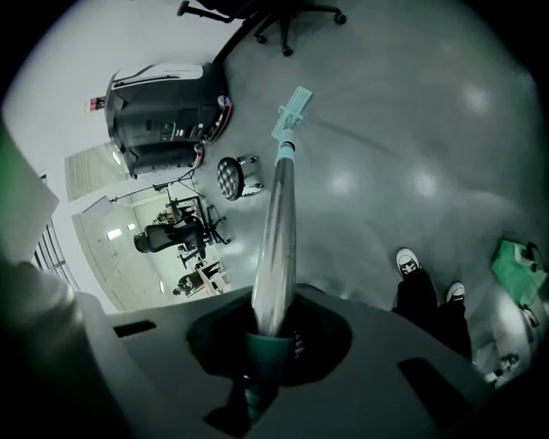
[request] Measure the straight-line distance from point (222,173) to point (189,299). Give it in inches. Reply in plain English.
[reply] Looks like 305.3 in.
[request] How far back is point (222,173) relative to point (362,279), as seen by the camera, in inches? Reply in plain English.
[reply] By about 10.4 in.
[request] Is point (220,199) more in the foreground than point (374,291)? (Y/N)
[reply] N
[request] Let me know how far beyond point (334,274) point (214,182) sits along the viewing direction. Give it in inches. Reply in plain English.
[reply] It's 31.1 in deeper.
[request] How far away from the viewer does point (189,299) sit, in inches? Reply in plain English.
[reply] Its depth is about 218.8 in.
